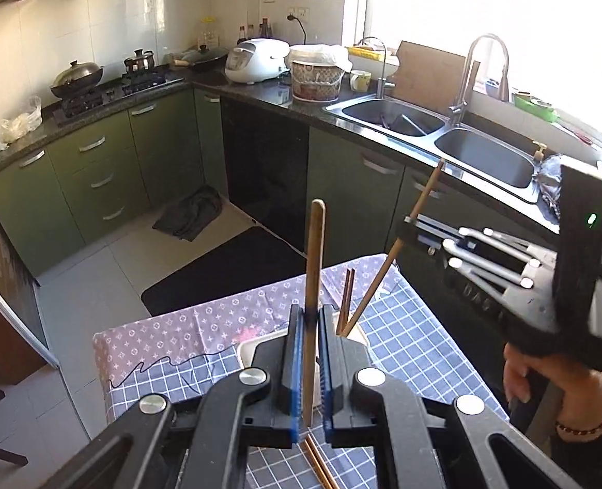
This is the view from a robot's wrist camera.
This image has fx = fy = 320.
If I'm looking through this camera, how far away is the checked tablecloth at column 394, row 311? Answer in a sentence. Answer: The estimated depth of the checked tablecloth at column 394, row 311 from the camera is 56.8cm.
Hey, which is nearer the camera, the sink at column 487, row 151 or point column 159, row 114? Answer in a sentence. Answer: In this photo, of the sink at column 487, row 151 and point column 159, row 114, the one closer to the camera is the sink at column 487, row 151.
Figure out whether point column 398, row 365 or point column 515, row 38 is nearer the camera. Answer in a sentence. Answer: Comparing how far point column 515, row 38 and point column 398, row 365 are from the camera, the nearer is point column 398, row 365.
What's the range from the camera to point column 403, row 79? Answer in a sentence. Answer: The camera depth at point column 403, row 79 is 123.3cm.
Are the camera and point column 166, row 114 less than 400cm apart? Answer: Yes.
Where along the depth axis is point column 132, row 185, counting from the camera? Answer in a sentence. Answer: Seen from the camera, point column 132, row 185 lies at a depth of 160.8cm.
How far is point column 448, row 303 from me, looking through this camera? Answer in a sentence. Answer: Seen from the camera, point column 448, row 303 lies at a depth of 102.1cm.
